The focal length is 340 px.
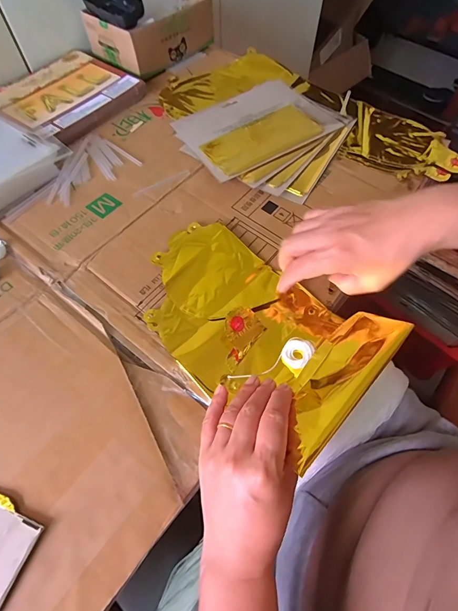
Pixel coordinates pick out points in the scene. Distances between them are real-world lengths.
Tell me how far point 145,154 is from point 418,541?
1.683 feet

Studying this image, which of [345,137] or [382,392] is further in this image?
[345,137]

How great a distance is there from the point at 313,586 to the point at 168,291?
0.304 m

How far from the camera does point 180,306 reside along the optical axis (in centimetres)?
35.5

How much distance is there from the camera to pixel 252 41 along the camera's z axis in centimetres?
140.4

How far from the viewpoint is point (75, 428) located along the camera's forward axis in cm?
30.0

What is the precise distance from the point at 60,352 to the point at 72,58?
535 millimetres

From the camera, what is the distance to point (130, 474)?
0.934 ft

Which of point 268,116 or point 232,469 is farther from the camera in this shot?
point 268,116

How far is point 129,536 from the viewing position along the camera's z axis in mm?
267

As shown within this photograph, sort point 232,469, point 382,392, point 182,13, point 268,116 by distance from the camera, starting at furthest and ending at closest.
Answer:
point 182,13 → point 268,116 → point 382,392 → point 232,469

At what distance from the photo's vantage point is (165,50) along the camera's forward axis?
558 millimetres

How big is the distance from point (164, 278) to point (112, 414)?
0.143 metres

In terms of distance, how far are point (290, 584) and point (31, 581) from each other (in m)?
0.225

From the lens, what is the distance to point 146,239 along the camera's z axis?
1.313ft

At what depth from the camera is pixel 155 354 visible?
33.5cm

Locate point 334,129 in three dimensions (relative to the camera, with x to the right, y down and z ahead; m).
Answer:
(0.142, -0.238, 0.448)

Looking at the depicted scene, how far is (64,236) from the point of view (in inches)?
15.79

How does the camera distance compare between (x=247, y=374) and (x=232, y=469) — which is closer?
(x=232, y=469)

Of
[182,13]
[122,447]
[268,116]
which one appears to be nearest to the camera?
[122,447]

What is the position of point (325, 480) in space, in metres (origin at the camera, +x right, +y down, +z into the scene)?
(0.103, 0.185, 0.362)

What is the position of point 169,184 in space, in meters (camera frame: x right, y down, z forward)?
(-0.078, -0.157, 0.436)

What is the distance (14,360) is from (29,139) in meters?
0.303
